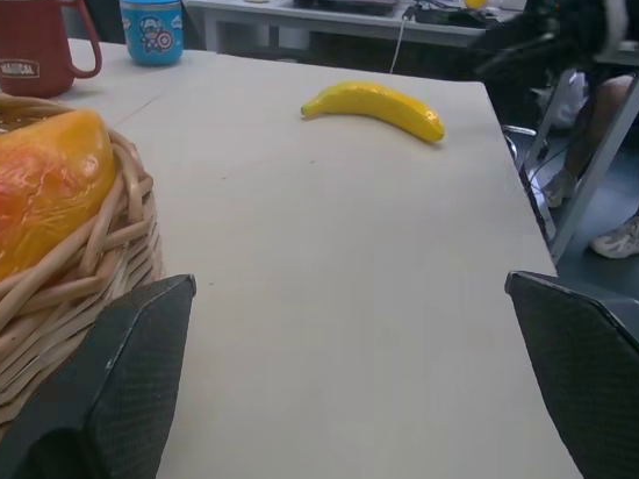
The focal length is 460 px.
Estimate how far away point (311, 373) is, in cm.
22.4
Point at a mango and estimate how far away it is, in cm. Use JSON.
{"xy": [8, 201], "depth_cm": 12.1}
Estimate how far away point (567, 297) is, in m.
0.081
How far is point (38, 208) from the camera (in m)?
0.126
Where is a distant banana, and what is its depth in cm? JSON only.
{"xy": [377, 100], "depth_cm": 49.4}
